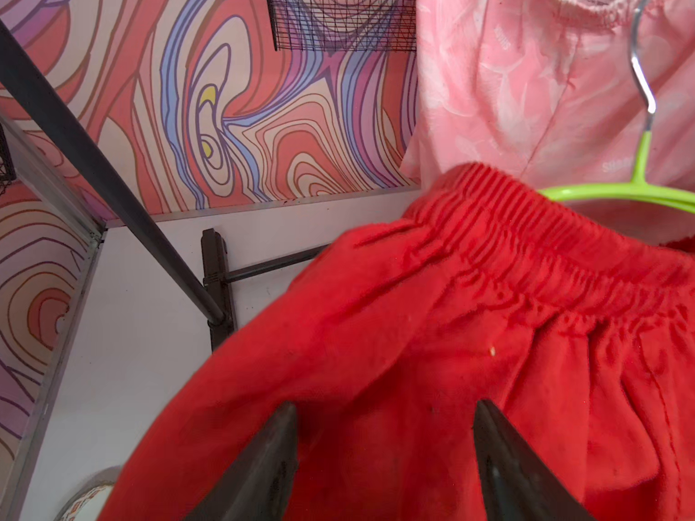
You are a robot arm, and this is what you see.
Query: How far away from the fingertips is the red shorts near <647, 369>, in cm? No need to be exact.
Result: 12 cm from the fingertips.
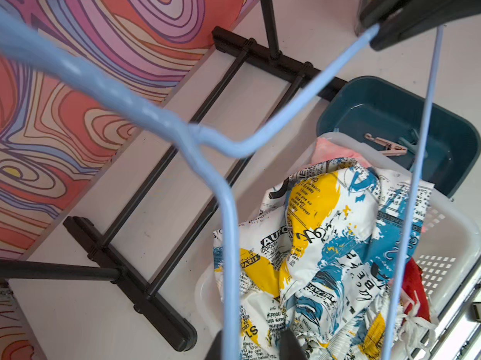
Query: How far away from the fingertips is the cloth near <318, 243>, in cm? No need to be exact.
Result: 23 cm from the fingertips.
